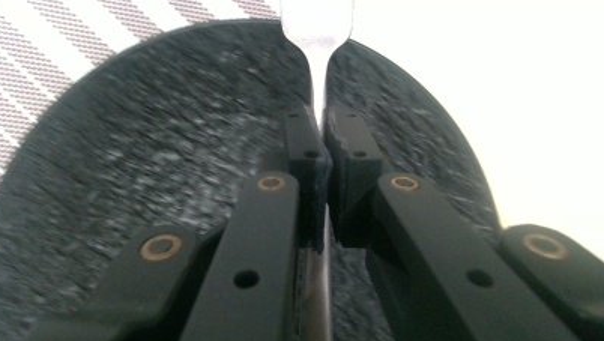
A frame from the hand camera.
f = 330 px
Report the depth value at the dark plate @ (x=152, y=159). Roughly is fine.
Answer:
Roughly 14 cm from the viewpoint.
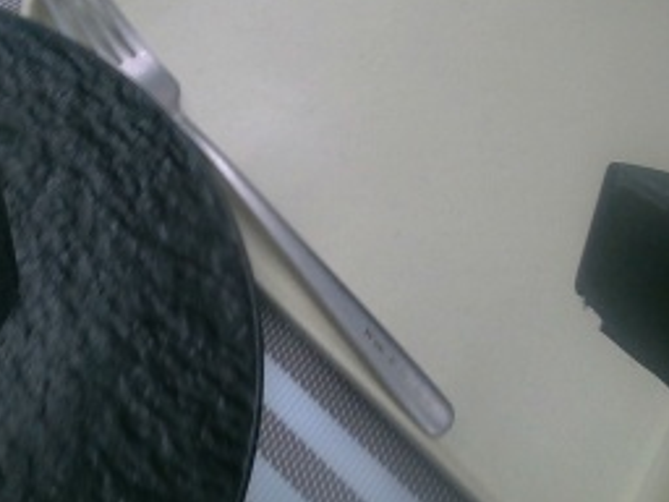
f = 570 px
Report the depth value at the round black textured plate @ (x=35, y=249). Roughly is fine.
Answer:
Roughly 15 cm from the viewpoint.
